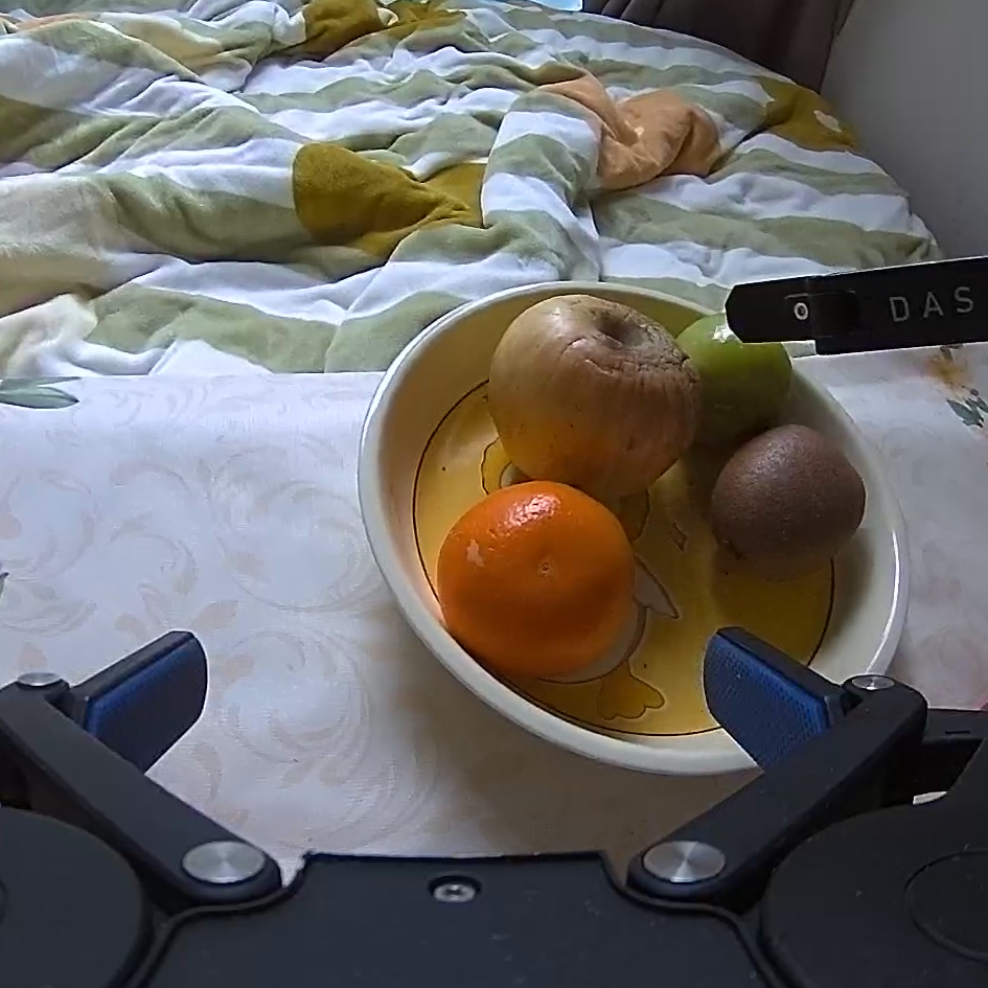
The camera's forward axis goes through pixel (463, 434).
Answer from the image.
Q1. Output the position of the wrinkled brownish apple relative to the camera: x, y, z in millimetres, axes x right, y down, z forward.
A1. [41, -20, 231]

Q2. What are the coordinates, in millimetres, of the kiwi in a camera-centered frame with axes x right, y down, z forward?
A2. [111, 13, 244]

